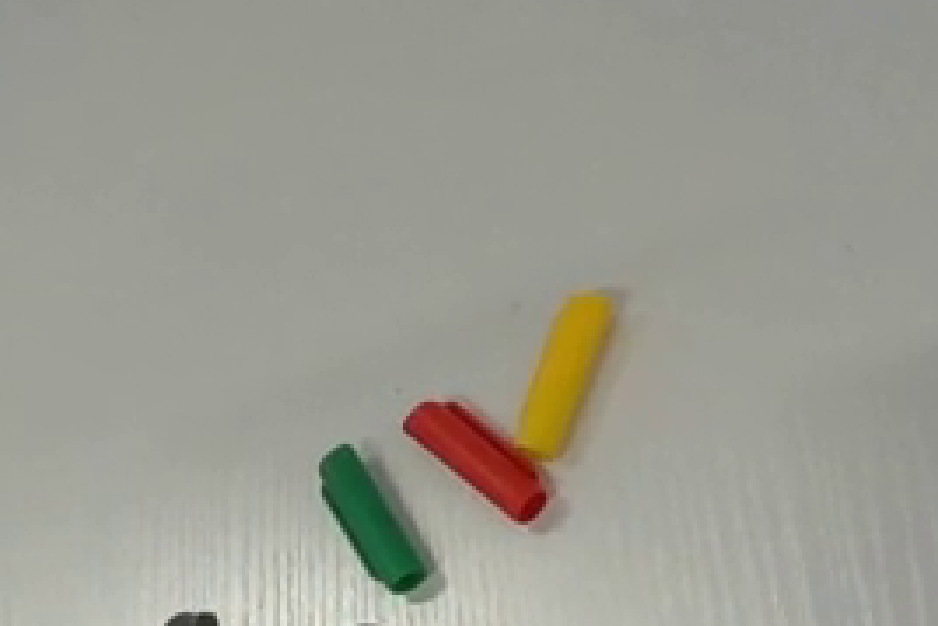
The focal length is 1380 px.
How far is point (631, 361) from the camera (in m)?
0.337
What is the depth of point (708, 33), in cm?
35.6
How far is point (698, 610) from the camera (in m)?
0.310
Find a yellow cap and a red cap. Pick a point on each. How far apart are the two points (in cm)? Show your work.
Yellow cap: pixel (589, 316), depth ≈ 33.8 cm
Red cap: pixel (463, 442), depth ≈ 34.3 cm
Gap across the image ≈ 4.3 cm
Depth gap = 34.3 − 33.8 = 0.5 cm
Total distance = √(gap across the image² + depth gap²) = √(4.3² + 0.5²) = 4.3 cm
